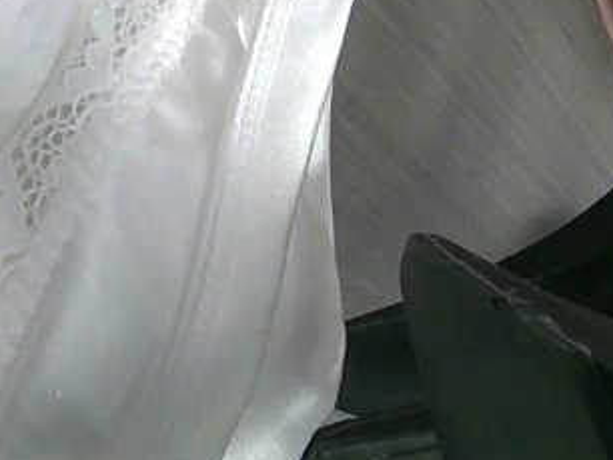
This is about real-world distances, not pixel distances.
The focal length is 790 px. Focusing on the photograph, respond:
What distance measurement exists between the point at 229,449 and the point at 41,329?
48mm

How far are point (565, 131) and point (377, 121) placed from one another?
5.80 inches

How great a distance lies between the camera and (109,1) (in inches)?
4.91

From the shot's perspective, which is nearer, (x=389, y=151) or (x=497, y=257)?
(x=389, y=151)

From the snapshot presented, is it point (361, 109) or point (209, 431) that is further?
point (361, 109)

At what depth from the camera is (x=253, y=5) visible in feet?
0.468

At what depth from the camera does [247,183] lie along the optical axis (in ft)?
0.447

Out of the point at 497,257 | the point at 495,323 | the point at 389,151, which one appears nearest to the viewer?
the point at 495,323

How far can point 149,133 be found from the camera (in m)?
0.125

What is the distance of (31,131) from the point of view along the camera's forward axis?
11.5 cm

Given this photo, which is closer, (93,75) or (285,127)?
(93,75)

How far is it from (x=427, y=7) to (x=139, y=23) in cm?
17.4

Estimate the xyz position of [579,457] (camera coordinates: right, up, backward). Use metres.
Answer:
(0.030, -0.025, -0.094)

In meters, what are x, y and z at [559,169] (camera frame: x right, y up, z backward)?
(0.115, 0.029, -0.379)

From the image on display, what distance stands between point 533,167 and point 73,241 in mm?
277

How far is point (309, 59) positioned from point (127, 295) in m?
0.057

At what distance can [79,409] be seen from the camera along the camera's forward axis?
0.378ft

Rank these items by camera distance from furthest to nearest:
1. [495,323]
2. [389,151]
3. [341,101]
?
1. [389,151]
2. [341,101]
3. [495,323]

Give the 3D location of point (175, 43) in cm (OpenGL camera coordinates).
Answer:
(-2.2, 3.2, -13.1)

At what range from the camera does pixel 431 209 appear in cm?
29.8

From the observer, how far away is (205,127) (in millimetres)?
133

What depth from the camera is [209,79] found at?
13.5 centimetres

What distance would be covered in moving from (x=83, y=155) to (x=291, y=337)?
0.055m
